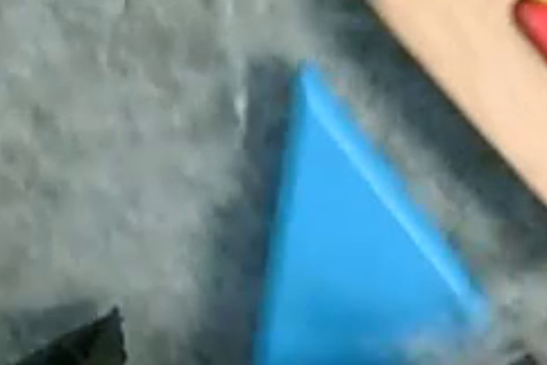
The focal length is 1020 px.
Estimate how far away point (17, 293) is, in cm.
12.5
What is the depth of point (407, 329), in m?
0.112
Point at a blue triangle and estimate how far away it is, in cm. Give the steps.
Location: (366, 277)
Edges: (269, 263), (480, 295)
Span in the image = √((480 − 269)² + (295 − 263)²) = 213 px
Real span ≈ 2.4 cm
Distance = focal length × real span / span in the image = 1020 × 2.4 / 213 = 11.5 cm
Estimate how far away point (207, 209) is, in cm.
11.8
